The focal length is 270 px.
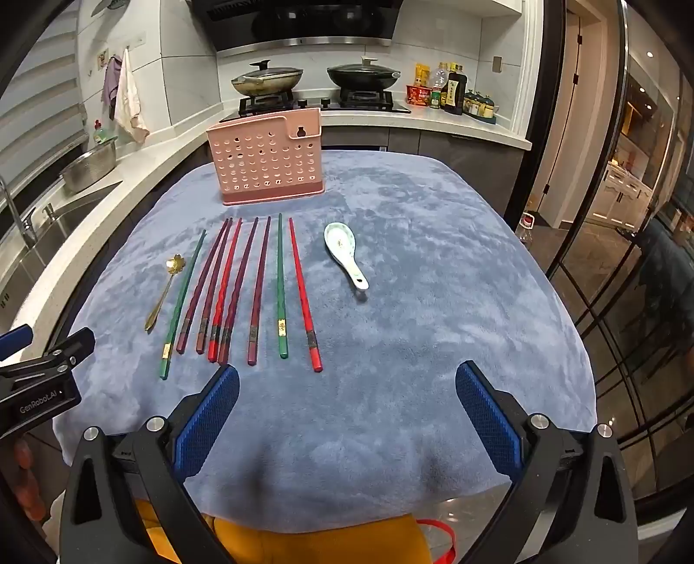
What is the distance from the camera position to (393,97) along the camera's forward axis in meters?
1.16

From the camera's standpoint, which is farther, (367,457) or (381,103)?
(381,103)

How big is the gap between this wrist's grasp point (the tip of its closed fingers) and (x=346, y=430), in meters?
0.09

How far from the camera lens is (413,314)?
0.26 m

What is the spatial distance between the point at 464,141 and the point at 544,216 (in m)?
1.76

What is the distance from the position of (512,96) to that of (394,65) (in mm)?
638

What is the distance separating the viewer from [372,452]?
171 millimetres

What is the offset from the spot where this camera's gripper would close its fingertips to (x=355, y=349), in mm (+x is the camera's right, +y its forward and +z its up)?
(5, 106, -15)

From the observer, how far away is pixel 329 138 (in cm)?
85.1

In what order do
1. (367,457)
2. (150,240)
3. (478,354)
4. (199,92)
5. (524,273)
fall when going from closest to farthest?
(367,457), (478,354), (524,273), (150,240), (199,92)

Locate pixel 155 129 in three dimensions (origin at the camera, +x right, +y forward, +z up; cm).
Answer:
(-74.1, 68.7, 62.4)

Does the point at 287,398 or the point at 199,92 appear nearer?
the point at 287,398

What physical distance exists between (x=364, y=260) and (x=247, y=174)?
0.836 ft

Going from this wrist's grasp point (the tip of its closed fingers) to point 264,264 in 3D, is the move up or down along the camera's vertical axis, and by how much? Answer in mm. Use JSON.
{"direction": "up", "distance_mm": 69}

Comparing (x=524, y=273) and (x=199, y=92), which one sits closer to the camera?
(x=524, y=273)

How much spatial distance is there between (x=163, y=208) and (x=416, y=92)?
1.23m

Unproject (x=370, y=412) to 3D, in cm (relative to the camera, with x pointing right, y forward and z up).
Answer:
(1.7, 19.4, -9.4)

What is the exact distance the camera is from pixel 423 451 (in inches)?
6.67

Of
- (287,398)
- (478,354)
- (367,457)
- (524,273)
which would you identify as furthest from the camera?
(524,273)

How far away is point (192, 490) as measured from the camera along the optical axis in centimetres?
13.8

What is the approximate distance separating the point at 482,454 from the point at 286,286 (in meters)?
0.25

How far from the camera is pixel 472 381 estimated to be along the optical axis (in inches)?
3.71

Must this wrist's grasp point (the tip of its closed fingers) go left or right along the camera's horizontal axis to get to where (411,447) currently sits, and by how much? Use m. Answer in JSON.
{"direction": "right", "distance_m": 0.045}

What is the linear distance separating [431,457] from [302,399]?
11.1cm

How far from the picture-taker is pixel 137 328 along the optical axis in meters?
0.24

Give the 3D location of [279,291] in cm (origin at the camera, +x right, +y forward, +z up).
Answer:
(-7.4, 28.0, 0.0)

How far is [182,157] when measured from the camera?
2.069 feet
